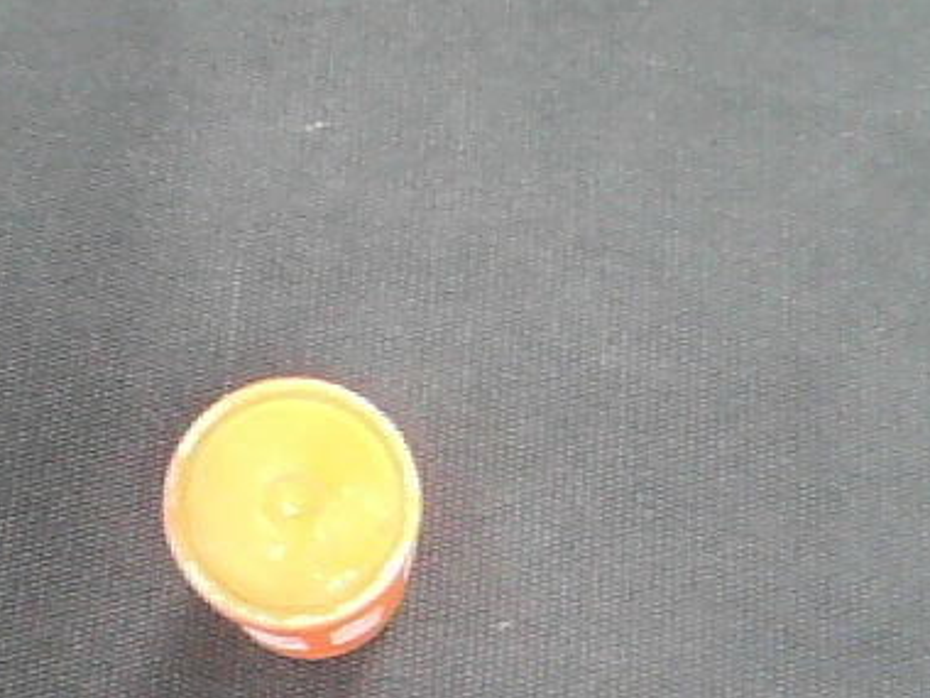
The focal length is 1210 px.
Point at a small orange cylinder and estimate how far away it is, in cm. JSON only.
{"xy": [292, 486], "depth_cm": 21.9}
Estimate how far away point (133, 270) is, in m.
0.306
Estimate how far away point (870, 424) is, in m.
0.290
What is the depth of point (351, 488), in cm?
21.8
